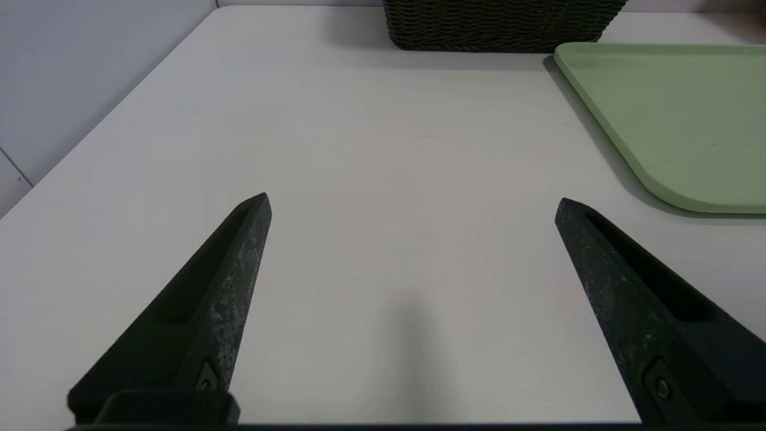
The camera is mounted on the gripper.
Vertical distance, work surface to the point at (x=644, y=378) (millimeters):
94
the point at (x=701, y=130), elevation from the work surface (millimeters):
0
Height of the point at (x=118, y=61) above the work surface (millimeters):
25
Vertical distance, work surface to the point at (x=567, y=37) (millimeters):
17
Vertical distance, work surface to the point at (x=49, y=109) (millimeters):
29
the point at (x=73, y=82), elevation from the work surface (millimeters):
34
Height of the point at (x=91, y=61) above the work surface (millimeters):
39
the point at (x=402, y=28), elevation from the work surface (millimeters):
27
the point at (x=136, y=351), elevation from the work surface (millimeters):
111
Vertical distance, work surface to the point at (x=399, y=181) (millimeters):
0
